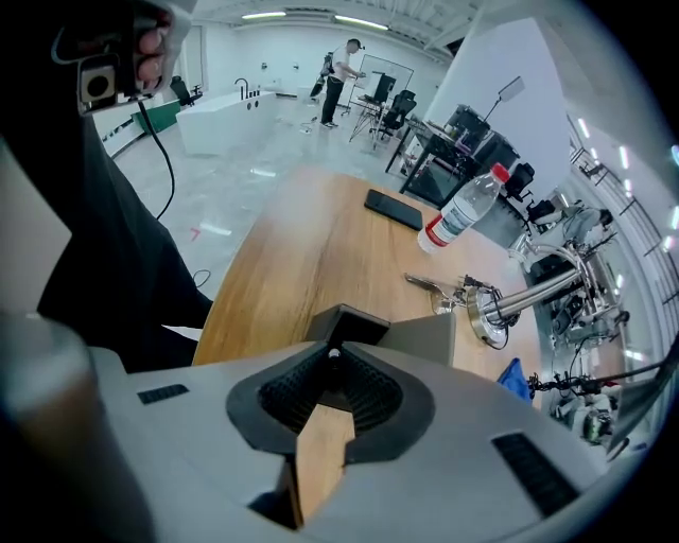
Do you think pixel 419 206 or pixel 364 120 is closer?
pixel 419 206

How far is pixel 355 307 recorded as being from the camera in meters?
0.246

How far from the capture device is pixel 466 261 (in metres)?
0.371

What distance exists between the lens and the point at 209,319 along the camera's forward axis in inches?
7.27

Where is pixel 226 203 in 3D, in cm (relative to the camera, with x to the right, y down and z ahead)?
(-105.5, -61.2, 128.5)

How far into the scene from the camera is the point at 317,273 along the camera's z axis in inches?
10.16

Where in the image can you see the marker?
[332, 355]

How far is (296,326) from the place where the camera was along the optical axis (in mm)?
212

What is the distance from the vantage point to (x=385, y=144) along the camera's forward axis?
2.645 m

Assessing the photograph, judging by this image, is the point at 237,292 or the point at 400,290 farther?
the point at 400,290

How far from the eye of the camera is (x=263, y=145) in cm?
184.3

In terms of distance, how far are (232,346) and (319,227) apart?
24.5 cm

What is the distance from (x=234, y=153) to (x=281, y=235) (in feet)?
7.865

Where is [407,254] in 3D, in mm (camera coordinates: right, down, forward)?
(151, -29, 326)

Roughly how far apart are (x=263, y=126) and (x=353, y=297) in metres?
3.462

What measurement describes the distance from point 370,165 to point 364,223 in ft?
7.457

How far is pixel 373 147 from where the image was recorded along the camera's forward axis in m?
2.445

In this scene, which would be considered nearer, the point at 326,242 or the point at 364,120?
the point at 326,242
